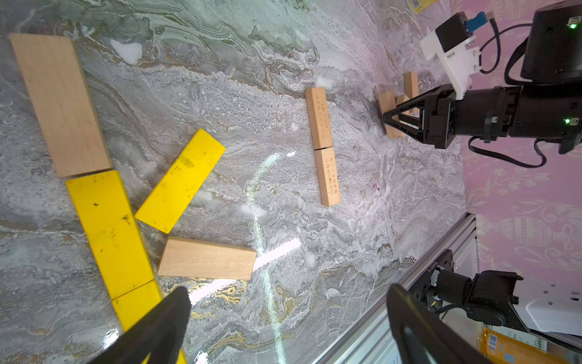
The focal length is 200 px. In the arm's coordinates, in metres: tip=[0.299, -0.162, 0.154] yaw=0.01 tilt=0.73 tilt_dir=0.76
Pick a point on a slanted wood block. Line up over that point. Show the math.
Slanted wood block: at (206, 257)
Spot straight below the gripper: (214, 231)
Error right in the image: about -0.011 m
Error up in the image: about -0.019 m
Image right, in the arm's axes = (cos(yaw), sin(yaw)) = (cos(0.01), sin(0.01)) = (1.000, 0.010)
Image up, in the arm's axes = (-sin(yaw), cos(yaw)) = (-0.010, 1.000)
Move = error right * image right + error up * image up = -0.011 * (1.000, 0.010) + (-0.019) * (-0.010, 1.000) = (-0.011, -0.019) m
Goal = tip + move = (0.299, -0.162) + (-0.011, -0.019) = (0.288, -0.181) m
Length of the move = sqrt((-0.011)^2 + (-0.019)^2) = 0.022 m
Lined up to begin with (within 0.02 m)? 0.022 >= 0.02, so no
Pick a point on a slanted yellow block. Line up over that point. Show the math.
Slanted yellow block: at (181, 180)
Spot straight below the gripper: (214, 231)
Error right in the image: about -0.032 m
Error up in the image: about 0.050 m
Image right, in the arm's axes = (cos(yaw), sin(yaw)) = (cos(0.01), sin(0.01)) = (1.000, 0.010)
Image up, in the arm's axes = (-sin(yaw), cos(yaw)) = (-0.010, 1.000)
Move = error right * image right + error up * image up = -0.032 * (1.000, 0.010) + 0.050 * (-0.010, 1.000) = (-0.033, 0.050) m
Goal = tip + move = (0.299, -0.162) + (-0.033, 0.050) = (0.266, -0.112) m
Length of the move = sqrt((-0.033)^2 + 0.050^2) = 0.060 m
Lined up to begin with (within 0.02 m)? 0.060 >= 0.02, so no
